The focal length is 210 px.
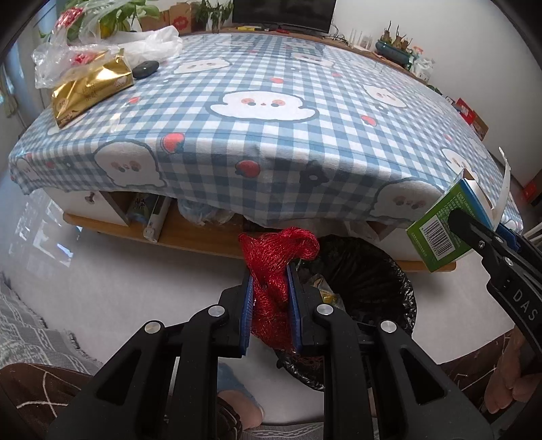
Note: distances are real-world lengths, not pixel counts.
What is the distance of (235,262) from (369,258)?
0.37m

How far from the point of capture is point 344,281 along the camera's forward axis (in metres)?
0.47

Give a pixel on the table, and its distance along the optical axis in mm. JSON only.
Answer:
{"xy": [190, 233], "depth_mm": 449}

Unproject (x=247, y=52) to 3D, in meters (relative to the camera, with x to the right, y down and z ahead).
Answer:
(-0.047, -0.362, 0.334)

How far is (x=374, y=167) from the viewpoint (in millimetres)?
183

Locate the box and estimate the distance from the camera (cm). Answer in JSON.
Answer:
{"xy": [440, 230], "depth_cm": 12.5}

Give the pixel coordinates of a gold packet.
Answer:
(88, 88)

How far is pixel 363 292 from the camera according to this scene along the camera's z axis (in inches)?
17.16

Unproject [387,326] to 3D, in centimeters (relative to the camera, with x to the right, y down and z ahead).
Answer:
(4.5, 3.9, 6.2)

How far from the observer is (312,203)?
0.23 metres

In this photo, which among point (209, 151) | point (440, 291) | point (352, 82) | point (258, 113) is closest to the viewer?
point (209, 151)

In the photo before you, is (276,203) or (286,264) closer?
(286,264)

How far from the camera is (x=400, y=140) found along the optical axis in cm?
21.9

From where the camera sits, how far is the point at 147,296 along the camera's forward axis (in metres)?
0.51

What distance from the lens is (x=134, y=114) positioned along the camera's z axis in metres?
0.20

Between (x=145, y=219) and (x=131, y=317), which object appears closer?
(x=145, y=219)

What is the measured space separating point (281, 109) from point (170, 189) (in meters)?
0.16

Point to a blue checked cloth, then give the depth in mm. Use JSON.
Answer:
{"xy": [271, 135], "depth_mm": 186}

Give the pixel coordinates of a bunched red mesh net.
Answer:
(276, 264)

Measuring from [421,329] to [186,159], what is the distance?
84.6 cm

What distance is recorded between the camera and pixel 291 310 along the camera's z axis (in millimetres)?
84

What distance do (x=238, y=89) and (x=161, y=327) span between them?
0.27 m

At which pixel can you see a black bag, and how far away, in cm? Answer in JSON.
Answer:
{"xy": [372, 270], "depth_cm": 39.0}
